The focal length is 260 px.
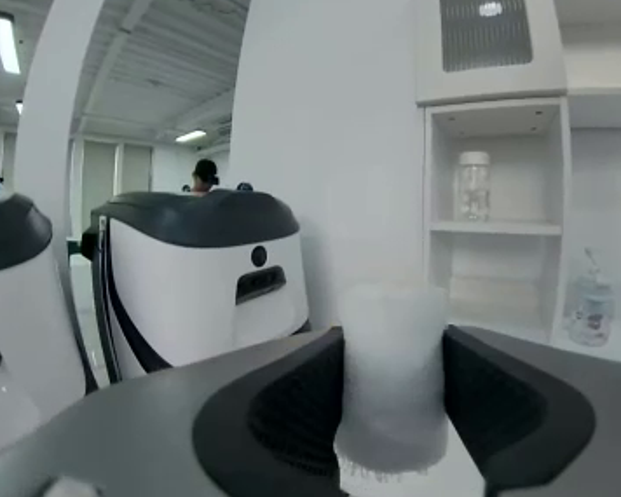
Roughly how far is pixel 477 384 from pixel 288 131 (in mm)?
1116

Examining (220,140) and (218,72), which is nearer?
(218,72)

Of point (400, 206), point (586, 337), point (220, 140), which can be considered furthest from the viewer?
point (220, 140)

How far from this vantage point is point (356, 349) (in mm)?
88

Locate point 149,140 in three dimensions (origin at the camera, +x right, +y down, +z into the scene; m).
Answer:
(-3.274, -1.968, 4.826)

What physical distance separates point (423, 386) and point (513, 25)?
0.592m

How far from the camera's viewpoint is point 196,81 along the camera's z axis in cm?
286.0

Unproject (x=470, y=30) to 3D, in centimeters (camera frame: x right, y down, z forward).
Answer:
(28.5, -42.5, 33.7)

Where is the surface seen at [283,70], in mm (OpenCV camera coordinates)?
(-158, -768, 1026)

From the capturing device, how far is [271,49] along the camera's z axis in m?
1.074

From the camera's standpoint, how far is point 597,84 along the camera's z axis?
315 mm

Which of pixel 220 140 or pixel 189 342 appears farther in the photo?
pixel 220 140

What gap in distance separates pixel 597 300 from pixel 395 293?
22.35 inches

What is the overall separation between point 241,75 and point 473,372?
1566 mm

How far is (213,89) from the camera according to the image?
3.145 metres

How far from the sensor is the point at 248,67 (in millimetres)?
1200

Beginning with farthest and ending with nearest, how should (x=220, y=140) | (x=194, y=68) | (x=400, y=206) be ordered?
1. (x=220, y=140)
2. (x=194, y=68)
3. (x=400, y=206)

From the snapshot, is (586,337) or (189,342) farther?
(189,342)

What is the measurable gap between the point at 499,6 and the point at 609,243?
2.062 feet

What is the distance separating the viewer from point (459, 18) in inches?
13.51

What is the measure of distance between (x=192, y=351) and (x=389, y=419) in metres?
0.594

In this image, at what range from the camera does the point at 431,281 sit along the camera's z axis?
0.516 meters

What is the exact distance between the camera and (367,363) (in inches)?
3.36
